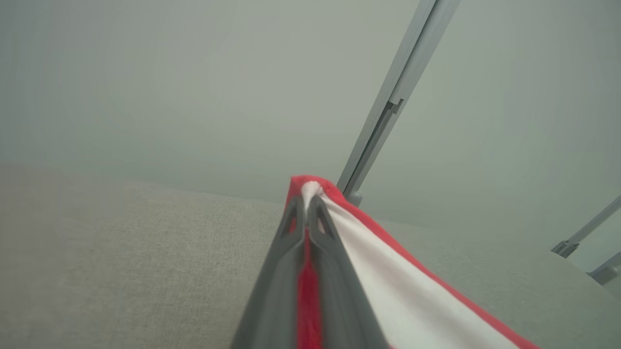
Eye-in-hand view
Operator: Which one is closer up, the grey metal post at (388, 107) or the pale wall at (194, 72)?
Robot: pale wall
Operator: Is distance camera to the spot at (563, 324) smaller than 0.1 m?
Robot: nope
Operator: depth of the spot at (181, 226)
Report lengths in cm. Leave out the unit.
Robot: 23.5
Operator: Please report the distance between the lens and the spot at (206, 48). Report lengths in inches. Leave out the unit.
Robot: 16.0
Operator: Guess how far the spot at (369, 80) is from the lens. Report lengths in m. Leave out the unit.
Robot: 0.478
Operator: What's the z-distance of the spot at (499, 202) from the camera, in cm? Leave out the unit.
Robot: 72.9
